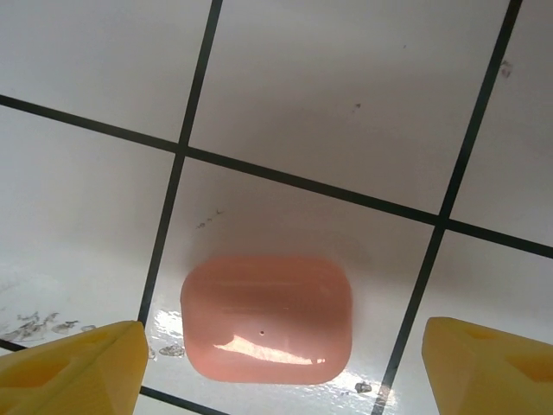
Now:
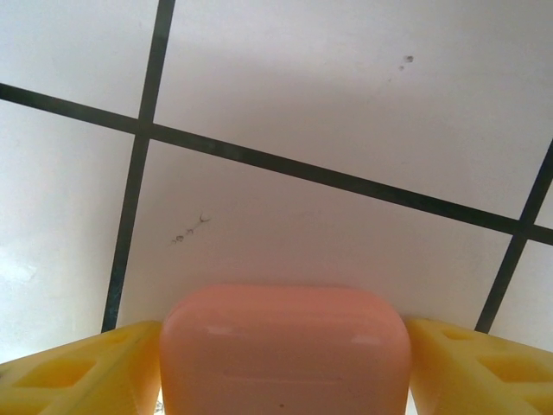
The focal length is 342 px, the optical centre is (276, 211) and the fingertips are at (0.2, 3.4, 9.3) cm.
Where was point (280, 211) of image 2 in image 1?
[273, 207]
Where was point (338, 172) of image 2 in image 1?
[314, 181]
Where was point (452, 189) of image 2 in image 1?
[393, 192]
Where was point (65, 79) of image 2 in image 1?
[124, 111]
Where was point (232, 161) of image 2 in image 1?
[241, 172]
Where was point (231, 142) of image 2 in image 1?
[241, 159]
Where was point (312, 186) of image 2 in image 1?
[295, 190]
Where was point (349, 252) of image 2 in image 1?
[321, 237]
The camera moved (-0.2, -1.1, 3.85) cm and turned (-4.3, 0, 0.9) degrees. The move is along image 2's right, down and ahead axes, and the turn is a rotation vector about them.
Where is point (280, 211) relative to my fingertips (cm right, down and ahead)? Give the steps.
In image 1: (273, 207)
Lens distortion: small
Corrected for the turn = (273, 207) rotated by (4.3, 0, -0.9) degrees = (273, 181)
Parallax in y = 181 - 211 = -30 px
Pixels from centre = 181 - 211 = -30 px
Depth = (focal length × move down - pixels from centre × move ahead) / parallax = (342 × (-1.1) - (-30) × 3.85) / (-30) = (-376.2 - (-115.5)) / (-30) = -260.7 / (-30) = 8.7 cm
Right of the camera = (x - centre x) × depth / focal length = (280 - 276) × 8.7 / 342 = 0.1 cm
Down from the camera = (y - centre y) × depth / focal length = (211 - 211) × 8.7 / 342 = 0.0 cm
Offset = (right, down, depth) - fingertips = (0.1, 0.0, 8.7) - (0.2, 3.4, 9.3) = (-0.1, -3.4, -0.6) cm
Between the fingers? no
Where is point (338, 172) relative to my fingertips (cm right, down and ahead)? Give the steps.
In image 1: (314, 181)
Lens distortion: small
Corrected for the turn = (314, 181) rotated by (4.3, 0, -0.9) degrees = (314, 154)
Parallax in x = 314 - 338 = -24 px
Pixels from centre = 314 - 276 = 38 px
Depth = (focal length × move right - pixels from centre × move ahead) / parallax = (342 × (-0.2) - 38 × 3.85) / (-24) = (-68.4 - 146.3) / (-24) = -214.7 / (-24) = 8.9 cm
Right of the camera = (x - centre x) × depth / focal length = (338 - 276) × 8.9 / 342 = 1.6 cm
Down from the camera = (y - centre y) × depth / focal length = (172 - 211) × 8.9 / 342 = -1.0 cm
Offset = (right, down, depth) - fingertips = (1.6, -1.0, 8.9) - (0.2, 3.4, 9.3) = (1.4, -4.4, -0.4) cm
Between the fingers? no
